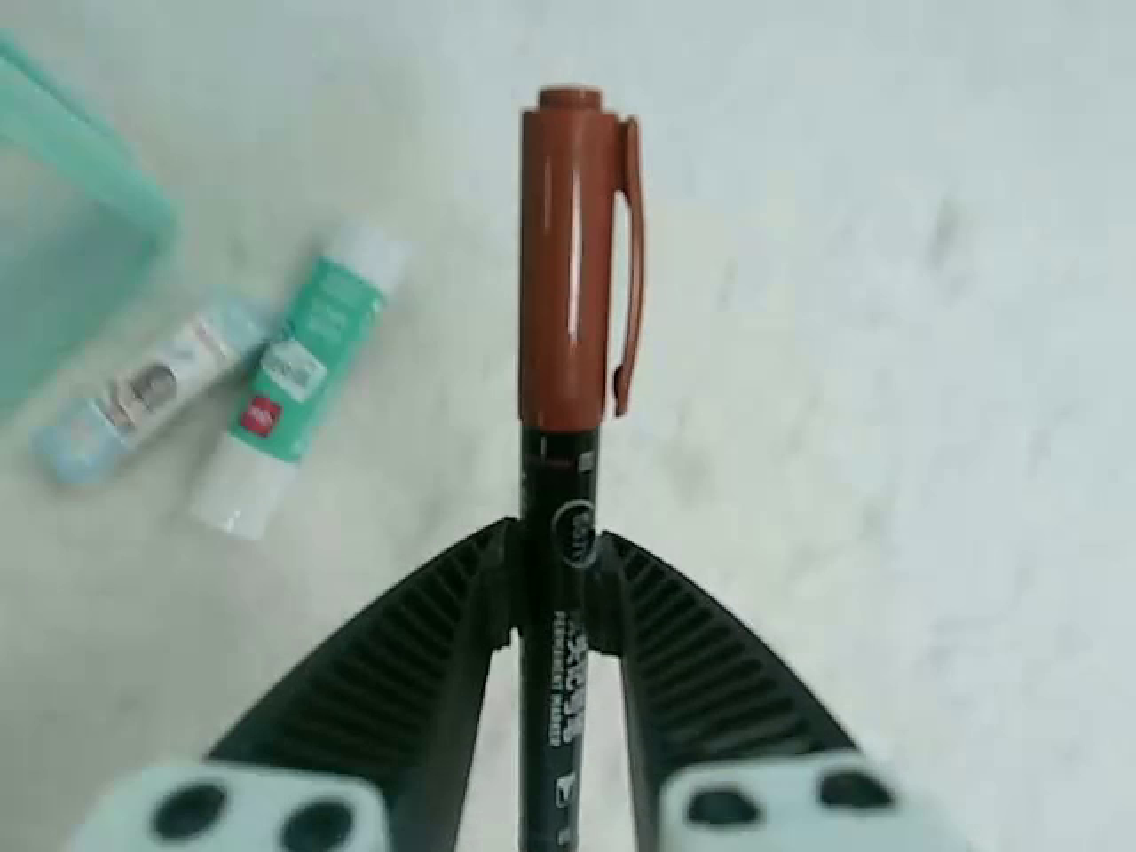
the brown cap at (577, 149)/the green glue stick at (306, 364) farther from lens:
the green glue stick
